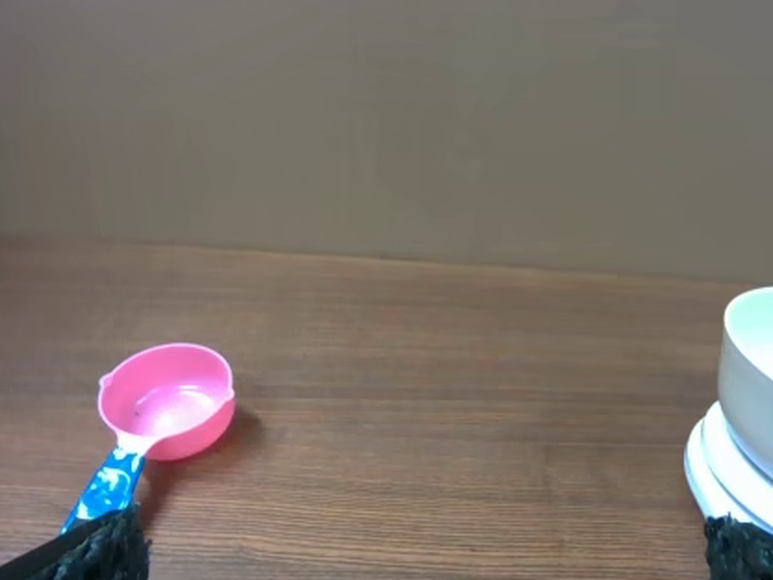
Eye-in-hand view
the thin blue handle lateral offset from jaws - left 16.0 cm
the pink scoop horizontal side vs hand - left
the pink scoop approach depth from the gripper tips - 24.4 cm
